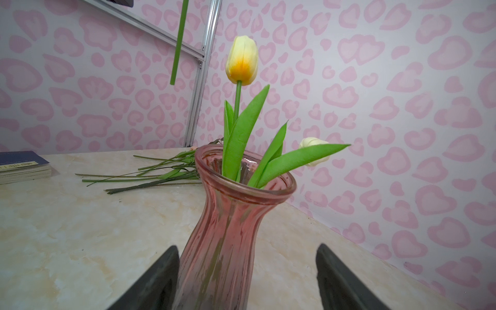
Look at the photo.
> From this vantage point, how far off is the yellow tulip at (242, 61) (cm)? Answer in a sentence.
The yellow tulip at (242, 61) is at a depth of 17.2 cm.
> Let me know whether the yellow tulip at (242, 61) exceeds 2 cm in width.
Yep
